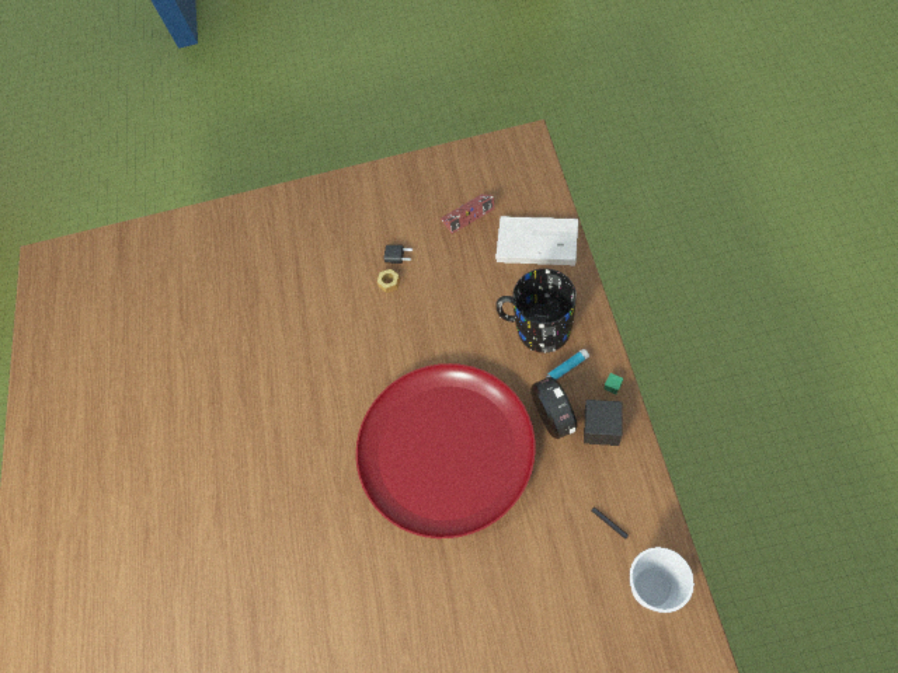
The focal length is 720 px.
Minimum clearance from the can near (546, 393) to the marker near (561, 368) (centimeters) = 1.8
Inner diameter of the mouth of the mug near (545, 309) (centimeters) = 8.7
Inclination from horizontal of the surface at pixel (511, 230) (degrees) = 0
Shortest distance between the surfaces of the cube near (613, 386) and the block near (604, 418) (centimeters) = 2.8
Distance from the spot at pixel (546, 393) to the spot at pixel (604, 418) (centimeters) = 8.9
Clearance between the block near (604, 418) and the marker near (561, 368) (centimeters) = 6.2
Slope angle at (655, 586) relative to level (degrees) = 0
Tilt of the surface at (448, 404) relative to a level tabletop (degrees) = 0
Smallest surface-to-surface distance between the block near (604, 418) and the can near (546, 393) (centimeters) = 1.1
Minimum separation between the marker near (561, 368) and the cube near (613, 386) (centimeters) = 4.3
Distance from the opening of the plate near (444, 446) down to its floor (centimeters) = 2.1
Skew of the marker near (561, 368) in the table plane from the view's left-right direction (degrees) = 34
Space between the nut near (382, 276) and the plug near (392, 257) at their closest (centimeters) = 1.8
